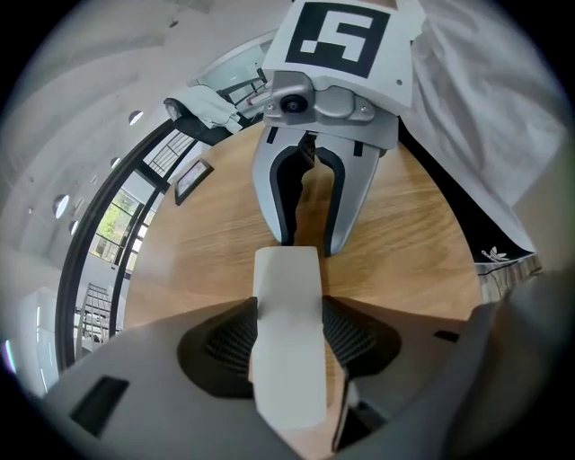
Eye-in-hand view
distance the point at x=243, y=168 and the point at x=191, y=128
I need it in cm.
59.1 cm.

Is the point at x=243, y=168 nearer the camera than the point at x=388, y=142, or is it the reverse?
The point at x=388, y=142.

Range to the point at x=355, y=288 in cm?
11.9 cm.

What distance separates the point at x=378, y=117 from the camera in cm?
7.5 cm.

